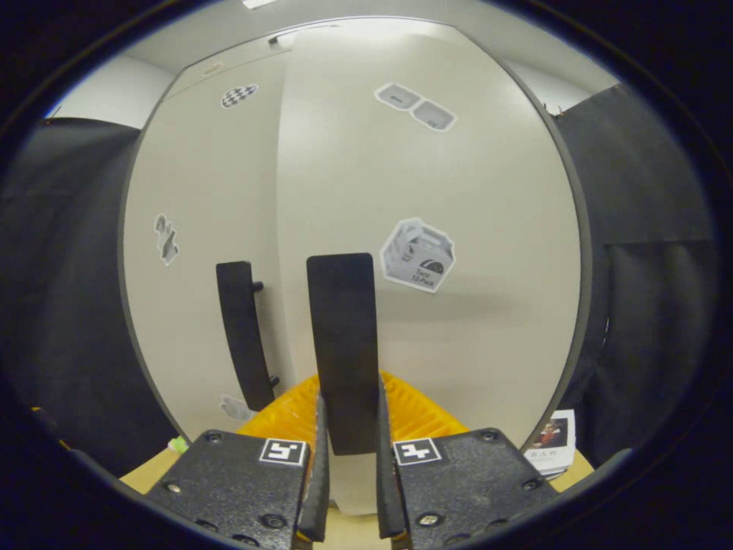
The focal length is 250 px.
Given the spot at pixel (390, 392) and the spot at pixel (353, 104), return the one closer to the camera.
The spot at pixel (390, 392).
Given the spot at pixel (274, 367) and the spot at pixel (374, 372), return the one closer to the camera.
The spot at pixel (374, 372).
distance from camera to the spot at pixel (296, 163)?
179 mm.
